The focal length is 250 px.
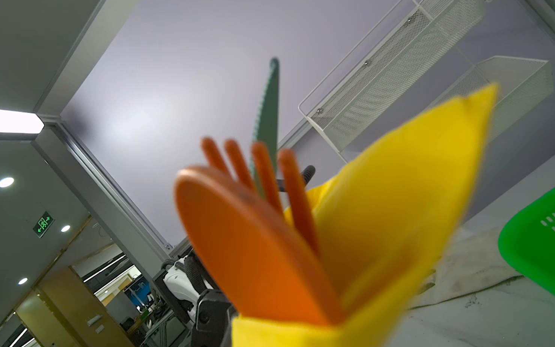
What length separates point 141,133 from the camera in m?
0.700

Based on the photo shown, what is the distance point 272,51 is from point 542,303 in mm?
636

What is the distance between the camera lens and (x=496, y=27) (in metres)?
0.583

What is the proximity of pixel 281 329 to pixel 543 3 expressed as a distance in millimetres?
808

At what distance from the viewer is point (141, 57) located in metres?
0.675

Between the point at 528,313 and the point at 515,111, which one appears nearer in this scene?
the point at 528,313

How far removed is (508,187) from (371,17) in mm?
469

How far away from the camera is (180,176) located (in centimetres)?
7.6

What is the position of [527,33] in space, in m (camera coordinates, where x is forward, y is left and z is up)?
(0.580, -0.518, 0.271)

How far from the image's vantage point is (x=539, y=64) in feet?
1.468

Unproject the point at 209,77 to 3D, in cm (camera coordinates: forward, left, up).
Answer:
(66.1, 18.2, 23.6)

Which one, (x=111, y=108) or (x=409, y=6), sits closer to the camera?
(x=409, y=6)

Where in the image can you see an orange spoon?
(243, 251)

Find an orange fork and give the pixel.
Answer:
(267, 175)

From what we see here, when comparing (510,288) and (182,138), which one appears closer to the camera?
(510,288)

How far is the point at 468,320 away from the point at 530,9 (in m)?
0.596

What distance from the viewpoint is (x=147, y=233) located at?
713mm

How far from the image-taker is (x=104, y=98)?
27.59 inches

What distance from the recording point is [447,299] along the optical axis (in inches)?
18.15
